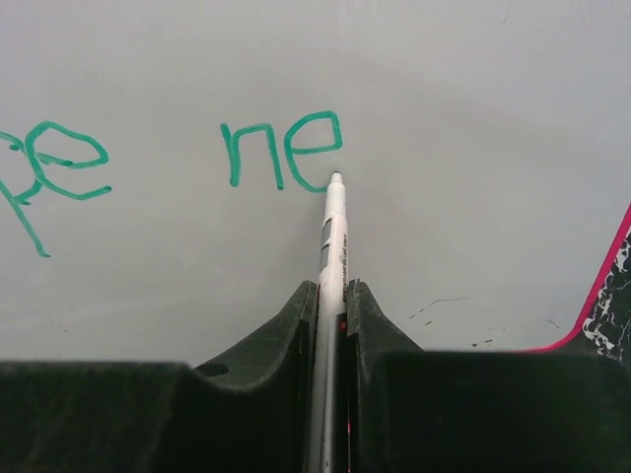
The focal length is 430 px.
camera range to the pen at (333, 232) = 15.7 cm.
extra camera distance pixel (99, 259) compared to pixel (302, 369) = 12.9 cm.
depth reading for pixel (138, 244) = 21.9 cm.
range to pixel (220, 236) = 21.8 cm.
pixel (394, 292) ↔ pixel (99, 259) distance = 15.9 cm.
pixel (394, 292) z-depth = 25.1 cm.
depth at pixel (319, 228) = 21.7 cm.
